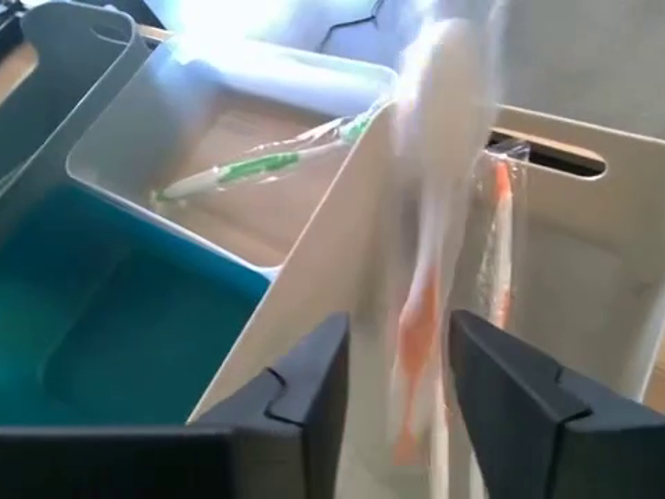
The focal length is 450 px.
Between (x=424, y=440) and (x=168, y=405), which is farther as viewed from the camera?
(x=168, y=405)

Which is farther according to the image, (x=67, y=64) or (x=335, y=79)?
(x=67, y=64)

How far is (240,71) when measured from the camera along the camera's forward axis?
1.023 ft

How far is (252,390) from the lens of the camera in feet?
0.217

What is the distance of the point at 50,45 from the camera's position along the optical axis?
1.226ft

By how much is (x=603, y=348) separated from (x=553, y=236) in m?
0.057

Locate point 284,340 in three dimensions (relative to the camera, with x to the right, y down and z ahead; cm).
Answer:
(-2.0, 3.9, 19.4)

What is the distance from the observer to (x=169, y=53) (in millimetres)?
311

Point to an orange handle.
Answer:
[431,180]

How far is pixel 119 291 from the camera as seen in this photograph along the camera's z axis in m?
0.316

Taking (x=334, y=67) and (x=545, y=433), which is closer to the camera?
(x=545, y=433)

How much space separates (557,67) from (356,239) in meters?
1.394

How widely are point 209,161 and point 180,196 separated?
36 millimetres

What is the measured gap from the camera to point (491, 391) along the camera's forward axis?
78 millimetres

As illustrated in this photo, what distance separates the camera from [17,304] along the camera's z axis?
11.51 inches

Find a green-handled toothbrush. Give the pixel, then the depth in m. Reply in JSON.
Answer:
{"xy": [244, 169], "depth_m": 0.296}

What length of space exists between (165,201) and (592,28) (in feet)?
4.975

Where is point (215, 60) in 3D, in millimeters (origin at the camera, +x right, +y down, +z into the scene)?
(-81, -131, 315)

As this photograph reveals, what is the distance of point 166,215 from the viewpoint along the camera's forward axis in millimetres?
326
